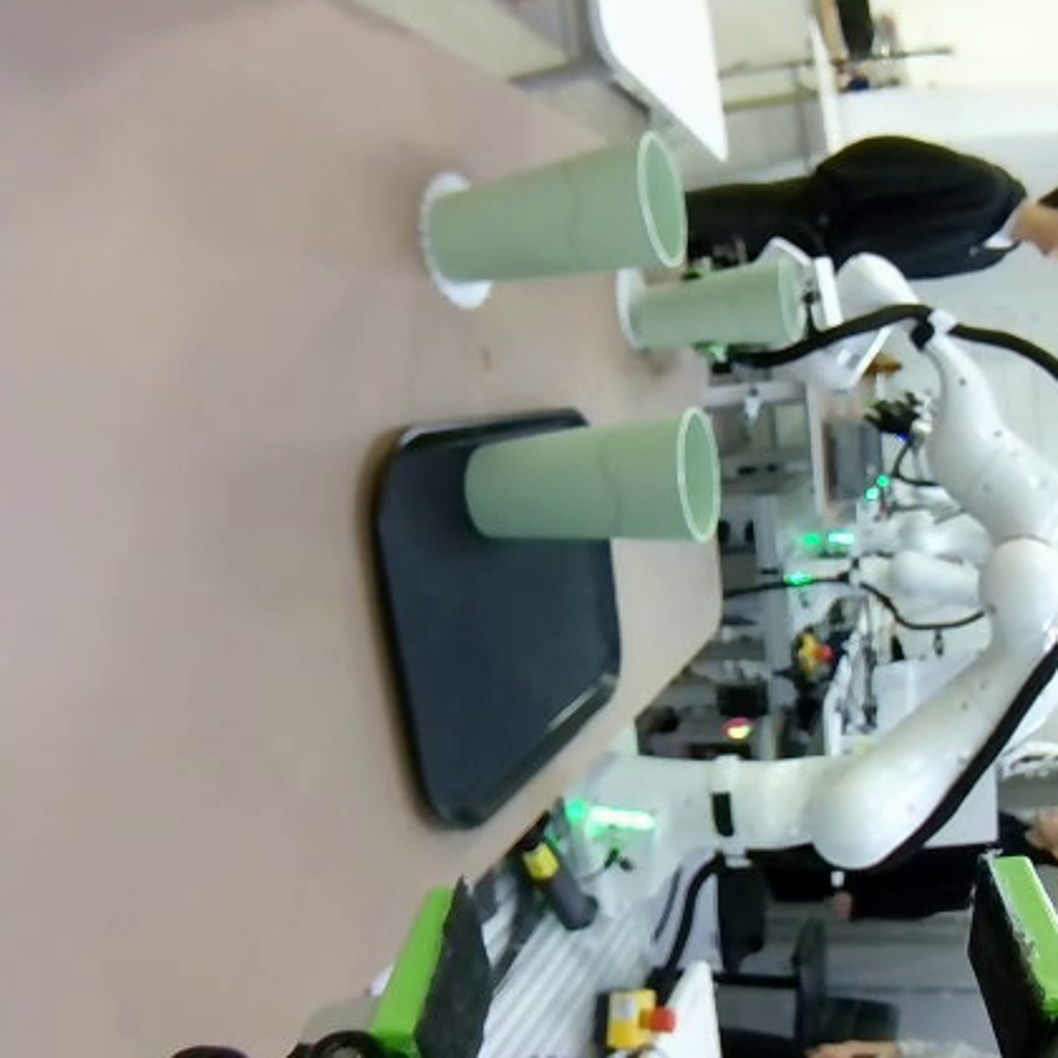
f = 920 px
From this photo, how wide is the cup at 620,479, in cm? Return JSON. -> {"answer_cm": 7}
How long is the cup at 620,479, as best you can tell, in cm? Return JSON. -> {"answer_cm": 17}
